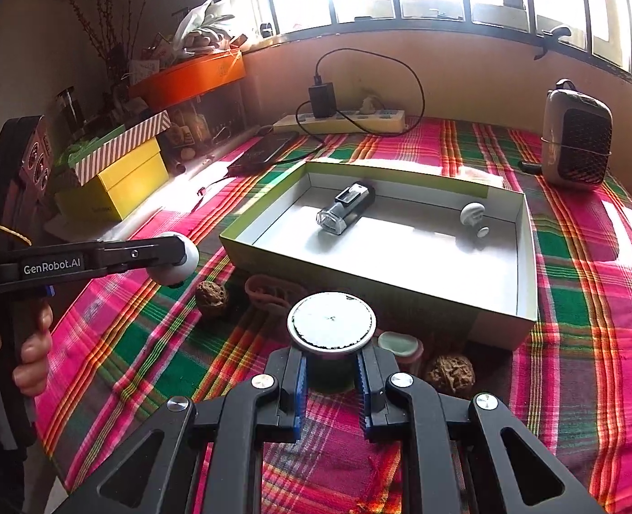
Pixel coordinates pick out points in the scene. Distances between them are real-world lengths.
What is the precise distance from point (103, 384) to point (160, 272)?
13.1 centimetres

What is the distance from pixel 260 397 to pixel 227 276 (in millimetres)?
188

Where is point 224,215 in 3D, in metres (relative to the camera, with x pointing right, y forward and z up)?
(-0.113, 0.329, 0.051)

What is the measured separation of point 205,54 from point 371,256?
1.710ft

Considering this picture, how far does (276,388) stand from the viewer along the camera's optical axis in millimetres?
77

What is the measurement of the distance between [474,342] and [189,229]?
12.80 inches

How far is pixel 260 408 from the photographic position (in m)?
0.072

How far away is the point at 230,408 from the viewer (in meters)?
0.067

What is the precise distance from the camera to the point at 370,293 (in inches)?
6.86

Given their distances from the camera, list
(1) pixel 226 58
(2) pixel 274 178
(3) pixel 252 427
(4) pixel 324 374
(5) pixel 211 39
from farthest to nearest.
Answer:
(1) pixel 226 58
(5) pixel 211 39
(2) pixel 274 178
(4) pixel 324 374
(3) pixel 252 427

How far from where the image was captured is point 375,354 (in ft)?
0.301

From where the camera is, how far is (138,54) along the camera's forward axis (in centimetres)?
41.8

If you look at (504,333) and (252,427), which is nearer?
(252,427)

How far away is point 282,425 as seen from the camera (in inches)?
2.62

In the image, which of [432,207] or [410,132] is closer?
[432,207]

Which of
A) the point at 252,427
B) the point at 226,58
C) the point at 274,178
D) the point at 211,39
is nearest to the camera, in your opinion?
the point at 252,427

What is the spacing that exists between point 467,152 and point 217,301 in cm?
39.3

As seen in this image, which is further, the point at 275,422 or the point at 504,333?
the point at 504,333

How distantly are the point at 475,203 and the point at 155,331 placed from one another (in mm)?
307

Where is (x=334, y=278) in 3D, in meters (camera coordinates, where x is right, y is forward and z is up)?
(0.012, 0.182, -0.014)

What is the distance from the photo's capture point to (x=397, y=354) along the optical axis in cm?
14.4

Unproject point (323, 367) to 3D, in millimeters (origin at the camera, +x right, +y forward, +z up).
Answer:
(3, 97, -40)

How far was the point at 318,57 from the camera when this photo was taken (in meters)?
0.499
